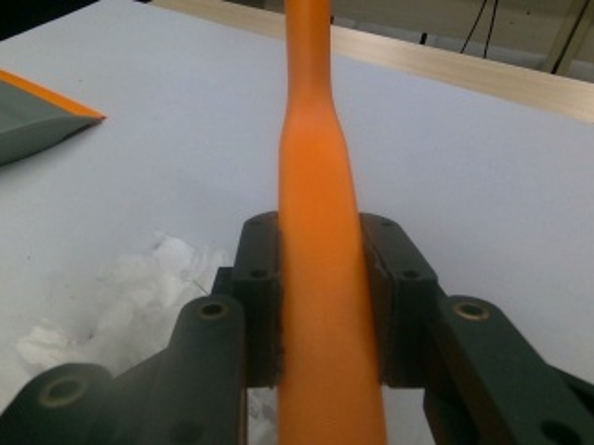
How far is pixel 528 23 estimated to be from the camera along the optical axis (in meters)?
1.17

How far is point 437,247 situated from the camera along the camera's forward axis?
20.8 centimetres

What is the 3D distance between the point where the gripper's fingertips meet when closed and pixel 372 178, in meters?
0.14

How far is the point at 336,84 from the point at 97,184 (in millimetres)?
195

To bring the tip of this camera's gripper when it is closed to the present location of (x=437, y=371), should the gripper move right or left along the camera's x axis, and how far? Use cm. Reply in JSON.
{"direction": "right", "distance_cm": 2.0}

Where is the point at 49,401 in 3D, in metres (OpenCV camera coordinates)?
(-0.034, 0.025, 0.053)

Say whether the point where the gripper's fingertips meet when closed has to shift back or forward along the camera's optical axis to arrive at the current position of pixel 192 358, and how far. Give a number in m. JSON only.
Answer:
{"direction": "back", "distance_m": 0.054}

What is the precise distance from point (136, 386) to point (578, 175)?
26.8 cm

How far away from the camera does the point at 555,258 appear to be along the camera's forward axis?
0.660 feet

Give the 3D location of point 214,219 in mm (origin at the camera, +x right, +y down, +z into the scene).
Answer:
(-47, -2, 225)

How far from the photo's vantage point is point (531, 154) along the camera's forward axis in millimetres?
256

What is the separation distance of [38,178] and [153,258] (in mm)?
117

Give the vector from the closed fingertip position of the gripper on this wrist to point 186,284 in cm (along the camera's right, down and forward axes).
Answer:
(-5.9, 2.2, 8.2)

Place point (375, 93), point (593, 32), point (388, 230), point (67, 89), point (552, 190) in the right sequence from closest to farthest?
point (388, 230)
point (552, 190)
point (375, 93)
point (67, 89)
point (593, 32)

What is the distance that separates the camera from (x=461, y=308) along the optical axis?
7.1cm

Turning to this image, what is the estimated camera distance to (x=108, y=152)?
27.2 centimetres

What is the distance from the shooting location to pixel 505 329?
0.213ft

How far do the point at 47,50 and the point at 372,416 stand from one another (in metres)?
0.46

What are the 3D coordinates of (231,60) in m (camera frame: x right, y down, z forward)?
(-0.059, -0.146, 0.360)

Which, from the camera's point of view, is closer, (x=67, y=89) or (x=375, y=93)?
(x=375, y=93)

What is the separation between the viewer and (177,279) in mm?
197

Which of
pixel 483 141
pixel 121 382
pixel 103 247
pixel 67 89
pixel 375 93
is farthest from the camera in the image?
pixel 67 89

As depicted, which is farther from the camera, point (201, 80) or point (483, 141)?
point (201, 80)

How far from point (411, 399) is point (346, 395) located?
9.7 centimetres

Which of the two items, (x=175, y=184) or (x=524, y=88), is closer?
(x=175, y=184)

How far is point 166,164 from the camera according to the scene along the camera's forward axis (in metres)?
0.26

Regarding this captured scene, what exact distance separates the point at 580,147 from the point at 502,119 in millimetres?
50
